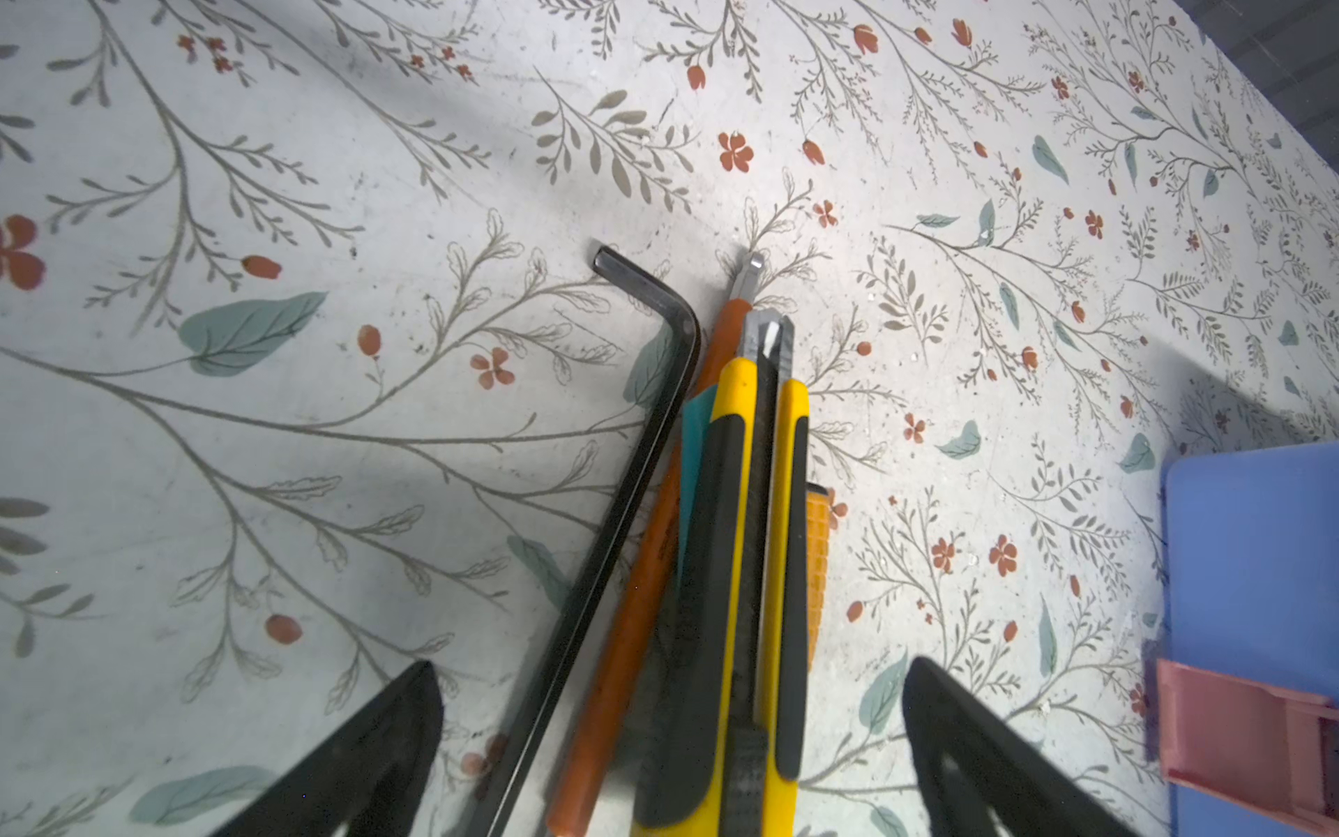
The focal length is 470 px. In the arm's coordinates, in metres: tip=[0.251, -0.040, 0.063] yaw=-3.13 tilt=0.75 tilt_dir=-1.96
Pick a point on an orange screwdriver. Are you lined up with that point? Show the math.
Orange screwdriver: at (639, 608)
Where the gripper would land if lowered vertically: (609, 637)
Gap right in the picture ~ 0.008 m
Gap up in the picture ~ 0.008 m
Picture right, in the arm's axes = (cos(yaw), sin(yaw)) = (cos(-3.13), sin(-3.13)) = (-1.000, -0.012)
Picture up, in the arm's axes = (-sin(yaw), cos(yaw)) = (0.012, -1.000)
Move = gap right * picture right + gap up * picture up = 0.008 * (-1.000, -0.012) + 0.008 * (0.012, -1.000) = (-0.008, -0.008) m
Target = tip + move = (0.251, -0.040) + (-0.008, -0.008) = (0.243, -0.048) m
Length of the move = sqrt((-0.008)**2 + (-0.008)**2) = 0.011 m
Lined up (within 0.02 m)? 0.011 < 0.02, so yes
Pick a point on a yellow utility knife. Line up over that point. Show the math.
Yellow utility knife: at (722, 762)
Where the gripper would land if lowered vertically: (609, 637)
Gap right in the picture ~ 0.018 m
Gap up in the picture ~ -0.019 m
Picture right, in the arm's axes = (cos(yaw), sin(yaw)) = (cos(-3.13), sin(-3.13)) = (-1.000, -0.012)
Picture up, in the arm's axes = (-sin(yaw), cos(yaw)) = (0.012, -1.000)
Move = gap right * picture right + gap up * picture up = 0.018 * (-1.000, -0.012) + (-0.019) * (0.012, -1.000) = (-0.018, 0.019) m
Target = tip + move = (0.251, -0.040) + (-0.018, 0.019) = (0.233, -0.021) m
Length of the move = sqrt((-0.018)**2 + 0.019**2) = 0.026 m
Lined up already (within 0.02 m)? 0.026 >= 0.02, so no
